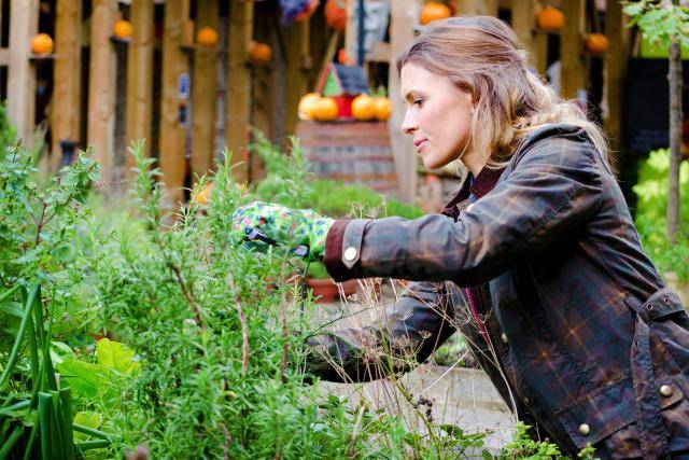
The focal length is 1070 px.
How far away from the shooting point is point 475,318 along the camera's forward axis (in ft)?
6.87

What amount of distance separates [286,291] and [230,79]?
27.8 ft

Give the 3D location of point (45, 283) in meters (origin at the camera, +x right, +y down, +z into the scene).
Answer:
(-0.51, 0.09, 1.82)

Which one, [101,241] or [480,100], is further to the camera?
[480,100]

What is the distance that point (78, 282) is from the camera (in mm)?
1589

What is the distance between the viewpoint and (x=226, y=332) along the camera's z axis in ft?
4.86

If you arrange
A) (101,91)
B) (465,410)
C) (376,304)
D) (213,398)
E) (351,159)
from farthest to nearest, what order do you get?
(101,91)
(351,159)
(465,410)
(376,304)
(213,398)

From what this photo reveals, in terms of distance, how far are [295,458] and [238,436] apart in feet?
0.35

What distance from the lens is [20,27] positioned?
31.7 feet

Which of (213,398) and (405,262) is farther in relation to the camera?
(405,262)

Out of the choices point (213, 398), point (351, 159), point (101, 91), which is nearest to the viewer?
point (213, 398)

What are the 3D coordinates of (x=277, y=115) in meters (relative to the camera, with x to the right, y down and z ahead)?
(-0.67, -1.13, 10.59)

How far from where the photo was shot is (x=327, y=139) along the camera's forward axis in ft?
24.0

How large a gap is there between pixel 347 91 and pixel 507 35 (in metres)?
5.29

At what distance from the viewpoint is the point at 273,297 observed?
152cm

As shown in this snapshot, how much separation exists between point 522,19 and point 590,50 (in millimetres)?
1184

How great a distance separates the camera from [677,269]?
459 cm

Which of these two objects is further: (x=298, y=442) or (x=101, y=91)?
(x=101, y=91)

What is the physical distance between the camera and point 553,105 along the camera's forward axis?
6.86 feet

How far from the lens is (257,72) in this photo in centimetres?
1036

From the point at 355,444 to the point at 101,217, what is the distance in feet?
14.1

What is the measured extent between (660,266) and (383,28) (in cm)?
383

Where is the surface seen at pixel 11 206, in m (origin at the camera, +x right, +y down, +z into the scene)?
(-0.55, -0.04, 1.75)
